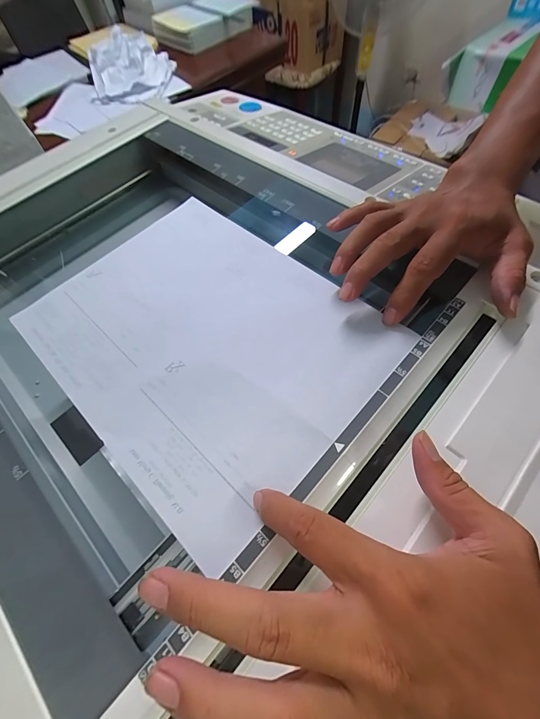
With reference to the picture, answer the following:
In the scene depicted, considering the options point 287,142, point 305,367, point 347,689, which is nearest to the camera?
point 347,689

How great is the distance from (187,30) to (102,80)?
0.329 metres

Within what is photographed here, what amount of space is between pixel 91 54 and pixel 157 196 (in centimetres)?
92.6

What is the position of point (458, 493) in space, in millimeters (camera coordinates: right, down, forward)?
(93, 66, 153)

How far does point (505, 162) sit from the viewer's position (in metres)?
0.251

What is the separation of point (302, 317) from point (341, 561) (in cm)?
16.8

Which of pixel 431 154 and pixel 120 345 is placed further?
pixel 431 154

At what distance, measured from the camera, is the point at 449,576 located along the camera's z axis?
0.412 ft

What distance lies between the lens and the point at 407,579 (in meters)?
0.122

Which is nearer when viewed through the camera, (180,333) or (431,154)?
(180,333)

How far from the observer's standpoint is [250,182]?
0.344 metres

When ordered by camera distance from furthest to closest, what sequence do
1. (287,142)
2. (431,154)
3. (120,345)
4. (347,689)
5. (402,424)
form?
(431,154), (287,142), (120,345), (402,424), (347,689)

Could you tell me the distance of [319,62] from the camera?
1520 millimetres

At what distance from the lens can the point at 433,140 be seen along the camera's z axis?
5.034 ft

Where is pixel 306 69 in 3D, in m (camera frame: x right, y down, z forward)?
(0.176, -1.404, 1.506)

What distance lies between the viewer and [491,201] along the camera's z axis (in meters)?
0.231

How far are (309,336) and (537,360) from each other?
0.161 meters

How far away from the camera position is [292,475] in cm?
19.5

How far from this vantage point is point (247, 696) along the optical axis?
105 mm

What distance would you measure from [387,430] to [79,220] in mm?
464

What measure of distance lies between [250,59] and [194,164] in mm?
997

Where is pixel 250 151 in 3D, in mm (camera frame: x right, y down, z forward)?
(-24, -256, 381)

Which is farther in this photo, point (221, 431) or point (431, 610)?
point (221, 431)
